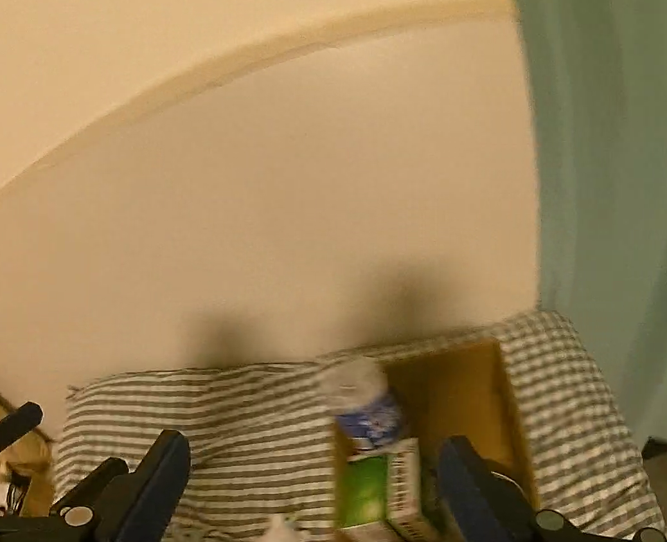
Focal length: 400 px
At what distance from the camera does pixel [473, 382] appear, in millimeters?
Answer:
424 mm
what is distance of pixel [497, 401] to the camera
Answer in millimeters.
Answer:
419 mm
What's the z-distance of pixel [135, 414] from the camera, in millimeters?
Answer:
553 mm
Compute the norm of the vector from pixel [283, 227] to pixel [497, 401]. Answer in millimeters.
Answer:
331 mm
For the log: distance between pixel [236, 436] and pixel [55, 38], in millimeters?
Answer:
601 mm
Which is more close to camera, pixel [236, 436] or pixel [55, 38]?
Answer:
Pixel [55, 38]
